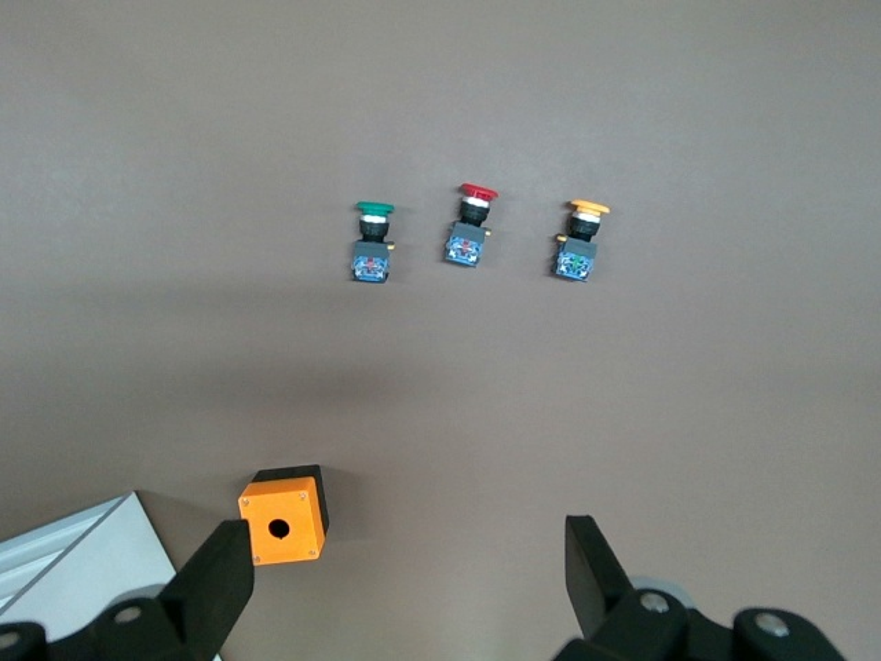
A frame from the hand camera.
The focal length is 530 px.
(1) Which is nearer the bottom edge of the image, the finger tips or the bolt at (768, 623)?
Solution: The bolt at (768, 623).
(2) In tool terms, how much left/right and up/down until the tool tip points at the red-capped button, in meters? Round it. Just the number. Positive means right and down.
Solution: +0.05, -0.15
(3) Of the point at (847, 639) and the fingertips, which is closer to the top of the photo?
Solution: The fingertips.
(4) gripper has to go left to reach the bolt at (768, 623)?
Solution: Nope.
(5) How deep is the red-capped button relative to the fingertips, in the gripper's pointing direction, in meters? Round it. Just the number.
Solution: 0.37
